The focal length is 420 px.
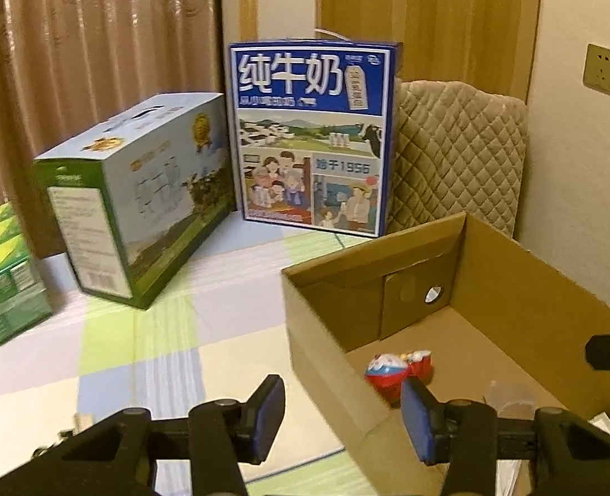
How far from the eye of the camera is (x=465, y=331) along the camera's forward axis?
441 mm

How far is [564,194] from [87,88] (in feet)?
4.540

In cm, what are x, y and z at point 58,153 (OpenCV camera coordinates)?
(-28.8, -11.4, 41.6)

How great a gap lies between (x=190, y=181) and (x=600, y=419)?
1.836ft

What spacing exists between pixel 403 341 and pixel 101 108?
124.0 cm

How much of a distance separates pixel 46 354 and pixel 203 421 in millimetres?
461

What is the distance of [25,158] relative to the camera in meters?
1.173

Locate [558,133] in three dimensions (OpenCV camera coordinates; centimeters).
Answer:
(52.9, -25.6, 74.5)

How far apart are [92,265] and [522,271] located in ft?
1.612

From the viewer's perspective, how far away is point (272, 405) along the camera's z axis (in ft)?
0.390

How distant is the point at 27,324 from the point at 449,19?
0.824 meters

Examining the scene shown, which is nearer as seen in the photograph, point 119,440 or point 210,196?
point 119,440

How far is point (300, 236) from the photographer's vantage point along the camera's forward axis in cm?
62.6

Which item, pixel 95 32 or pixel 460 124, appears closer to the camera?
pixel 460 124

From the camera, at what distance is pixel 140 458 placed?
0.234ft

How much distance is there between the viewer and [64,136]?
1.238 meters

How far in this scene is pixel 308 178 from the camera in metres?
0.593

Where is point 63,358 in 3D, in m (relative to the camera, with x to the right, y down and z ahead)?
(-0.293, 0.124, 0.426)

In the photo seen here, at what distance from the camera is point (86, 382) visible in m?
0.398

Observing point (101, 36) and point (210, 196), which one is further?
point (101, 36)

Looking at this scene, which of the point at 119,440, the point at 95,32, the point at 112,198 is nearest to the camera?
the point at 119,440

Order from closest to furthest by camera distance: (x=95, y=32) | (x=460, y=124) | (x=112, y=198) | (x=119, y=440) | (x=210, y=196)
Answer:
(x=119, y=440) → (x=112, y=198) → (x=210, y=196) → (x=460, y=124) → (x=95, y=32)

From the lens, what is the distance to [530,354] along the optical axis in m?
0.374
